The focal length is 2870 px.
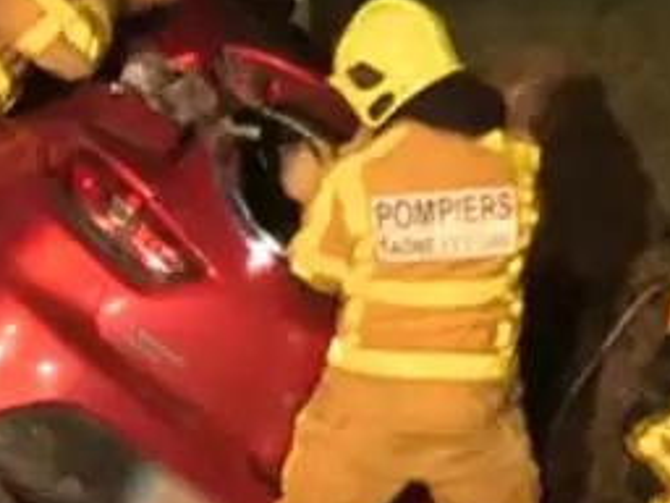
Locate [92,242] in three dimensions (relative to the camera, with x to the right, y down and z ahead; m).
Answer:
(-0.53, -0.02, 6.23)

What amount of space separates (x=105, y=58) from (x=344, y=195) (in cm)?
104

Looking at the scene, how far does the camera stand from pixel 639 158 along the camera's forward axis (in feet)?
30.3

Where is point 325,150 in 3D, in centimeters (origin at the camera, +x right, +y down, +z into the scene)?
(-2, -22, 624)

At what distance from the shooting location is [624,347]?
8.01 meters

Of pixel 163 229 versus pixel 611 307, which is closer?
pixel 163 229

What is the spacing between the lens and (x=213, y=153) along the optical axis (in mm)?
6274

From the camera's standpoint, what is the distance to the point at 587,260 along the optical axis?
8.68m

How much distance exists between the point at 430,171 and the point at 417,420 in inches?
20.1

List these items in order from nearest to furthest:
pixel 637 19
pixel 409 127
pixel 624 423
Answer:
pixel 409 127 → pixel 624 423 → pixel 637 19

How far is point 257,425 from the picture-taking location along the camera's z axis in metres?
6.21

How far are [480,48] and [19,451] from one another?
161 inches

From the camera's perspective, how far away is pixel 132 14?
6.86 m

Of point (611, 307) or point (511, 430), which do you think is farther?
point (611, 307)

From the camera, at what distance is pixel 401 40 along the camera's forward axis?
5868 millimetres

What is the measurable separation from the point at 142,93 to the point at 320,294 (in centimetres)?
63

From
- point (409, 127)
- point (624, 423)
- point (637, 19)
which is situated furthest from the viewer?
point (637, 19)

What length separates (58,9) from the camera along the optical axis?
20.8 ft

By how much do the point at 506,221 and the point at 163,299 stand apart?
80 centimetres

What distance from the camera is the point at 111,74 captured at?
265 inches

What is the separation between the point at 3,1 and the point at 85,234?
1.90 feet

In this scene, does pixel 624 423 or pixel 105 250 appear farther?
pixel 624 423

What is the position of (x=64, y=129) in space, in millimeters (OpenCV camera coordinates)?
(-608, -273, 6416)
